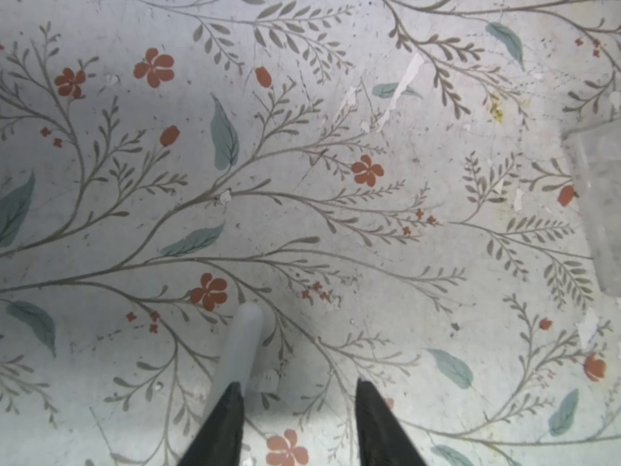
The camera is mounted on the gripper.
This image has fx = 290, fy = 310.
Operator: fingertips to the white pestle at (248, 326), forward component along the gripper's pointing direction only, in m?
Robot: 0.034
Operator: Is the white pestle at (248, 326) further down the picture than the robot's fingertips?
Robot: no
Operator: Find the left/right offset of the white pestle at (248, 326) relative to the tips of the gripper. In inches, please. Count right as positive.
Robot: -0.8
